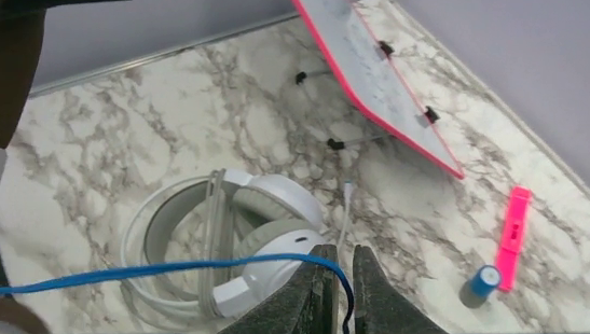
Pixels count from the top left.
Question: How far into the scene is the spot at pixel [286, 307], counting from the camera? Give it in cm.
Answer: About 9.1 centimeters from the camera.

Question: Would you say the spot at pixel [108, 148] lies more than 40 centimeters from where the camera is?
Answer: yes

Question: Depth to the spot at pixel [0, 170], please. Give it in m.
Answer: 0.232 meters.

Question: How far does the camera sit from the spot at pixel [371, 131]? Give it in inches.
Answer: Its depth is about 27.5 inches.

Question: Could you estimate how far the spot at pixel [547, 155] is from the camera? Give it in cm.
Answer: Close to 67.8 centimeters.

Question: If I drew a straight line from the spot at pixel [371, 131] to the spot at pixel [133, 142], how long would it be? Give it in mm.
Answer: approx 334 millimeters

